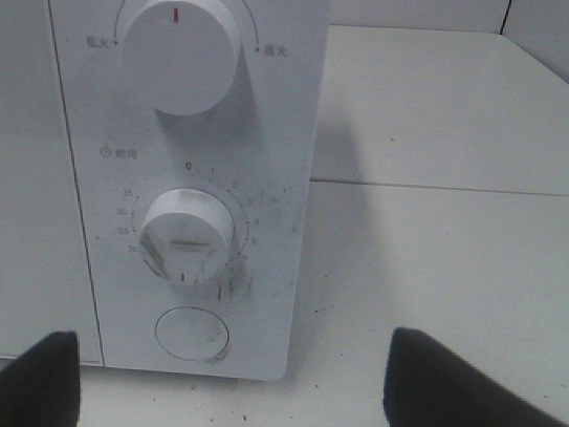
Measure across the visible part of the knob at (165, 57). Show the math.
Physical size: about 3.6 cm
Edge pixels: (123, 57), (238, 57)
Size in the image = 238 - 123 = 115 px
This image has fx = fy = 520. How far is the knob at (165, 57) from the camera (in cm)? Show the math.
Depth = focal length * physical size / size in the image = 520 * 3.6 / 115 = 16.3 cm
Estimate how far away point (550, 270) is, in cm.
38.5
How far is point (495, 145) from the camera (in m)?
0.562
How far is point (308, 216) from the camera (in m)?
0.435
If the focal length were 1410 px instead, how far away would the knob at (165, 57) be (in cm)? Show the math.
Depth = focal length * physical size / size in the image = 1410 * 3.6 / 115 = 44.1 cm
